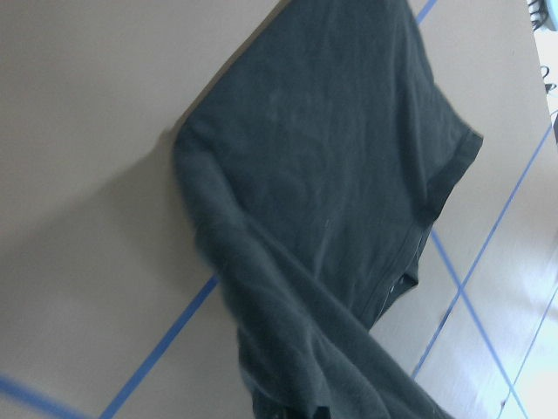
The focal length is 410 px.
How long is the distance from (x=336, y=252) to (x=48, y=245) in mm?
283

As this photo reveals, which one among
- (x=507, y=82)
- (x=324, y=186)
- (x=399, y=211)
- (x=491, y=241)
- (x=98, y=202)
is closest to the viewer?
(x=98, y=202)

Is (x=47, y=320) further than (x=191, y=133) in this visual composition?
No

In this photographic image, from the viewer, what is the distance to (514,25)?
2.085ft

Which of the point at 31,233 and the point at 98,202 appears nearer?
the point at 31,233

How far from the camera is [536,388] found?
38.88 inches

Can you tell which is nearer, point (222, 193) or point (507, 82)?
point (222, 193)

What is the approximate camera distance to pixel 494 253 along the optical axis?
0.724 m

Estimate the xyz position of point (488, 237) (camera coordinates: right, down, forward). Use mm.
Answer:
(361, 45, 700)

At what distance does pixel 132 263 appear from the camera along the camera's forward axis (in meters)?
0.318

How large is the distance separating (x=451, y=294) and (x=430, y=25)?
40.0 centimetres

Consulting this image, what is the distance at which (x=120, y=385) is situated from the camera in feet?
1.083

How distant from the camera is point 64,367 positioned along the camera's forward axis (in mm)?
298

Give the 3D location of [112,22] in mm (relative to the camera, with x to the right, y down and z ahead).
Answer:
(-117, -133, 283)

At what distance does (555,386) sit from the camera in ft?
3.563

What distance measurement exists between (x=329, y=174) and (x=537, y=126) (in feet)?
1.806

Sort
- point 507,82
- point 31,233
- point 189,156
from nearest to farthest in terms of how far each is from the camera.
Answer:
point 31,233
point 189,156
point 507,82

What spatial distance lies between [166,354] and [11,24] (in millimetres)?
270

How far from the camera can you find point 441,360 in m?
0.664

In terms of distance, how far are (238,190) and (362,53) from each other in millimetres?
205

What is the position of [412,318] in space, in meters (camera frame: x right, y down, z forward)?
(0.193, 0.154, 0.588)

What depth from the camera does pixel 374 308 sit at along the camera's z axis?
19.96 inches
